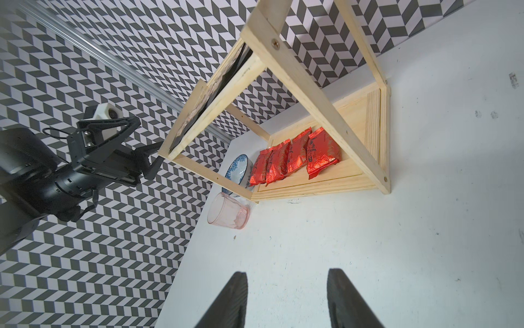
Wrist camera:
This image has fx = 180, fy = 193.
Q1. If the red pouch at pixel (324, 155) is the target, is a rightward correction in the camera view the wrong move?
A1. no

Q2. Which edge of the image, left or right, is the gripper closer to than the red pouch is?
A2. left

